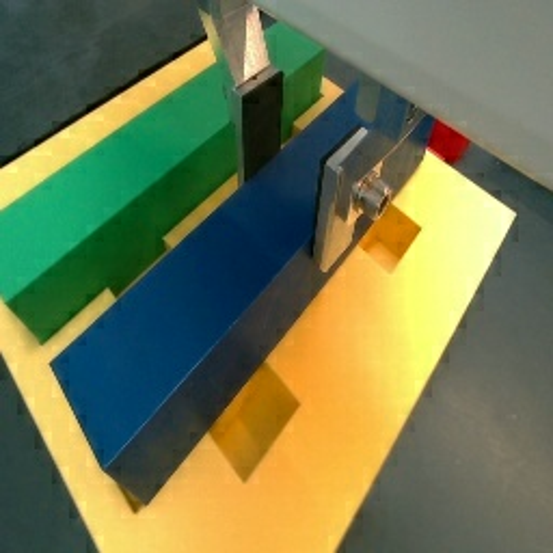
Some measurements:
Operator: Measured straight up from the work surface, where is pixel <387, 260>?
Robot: 3.1 centimeters
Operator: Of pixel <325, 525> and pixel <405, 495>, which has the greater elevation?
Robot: pixel <325, 525>
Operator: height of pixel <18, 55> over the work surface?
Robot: 4.3 centimeters
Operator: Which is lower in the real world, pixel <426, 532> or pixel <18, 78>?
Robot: pixel <426, 532>
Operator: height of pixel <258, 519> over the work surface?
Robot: 5.4 centimeters
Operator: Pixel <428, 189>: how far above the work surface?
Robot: 5.4 centimeters
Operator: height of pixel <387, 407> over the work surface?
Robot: 5.4 centimeters
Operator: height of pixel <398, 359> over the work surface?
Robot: 5.4 centimeters
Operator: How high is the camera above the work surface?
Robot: 19.0 centimeters
